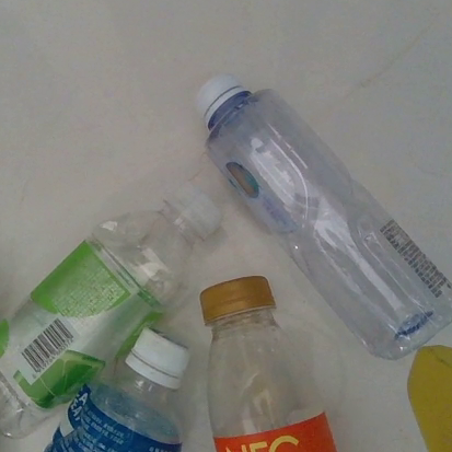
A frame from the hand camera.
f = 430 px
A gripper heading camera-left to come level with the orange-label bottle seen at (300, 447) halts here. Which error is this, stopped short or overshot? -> overshot
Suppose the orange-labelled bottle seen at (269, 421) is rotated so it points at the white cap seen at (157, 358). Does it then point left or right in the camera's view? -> left
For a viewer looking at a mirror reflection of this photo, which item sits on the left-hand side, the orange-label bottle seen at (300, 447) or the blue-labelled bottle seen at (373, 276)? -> the blue-labelled bottle
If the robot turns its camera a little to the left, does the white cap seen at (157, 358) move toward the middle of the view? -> yes
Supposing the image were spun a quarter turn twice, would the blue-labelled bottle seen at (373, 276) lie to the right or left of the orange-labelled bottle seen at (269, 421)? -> left
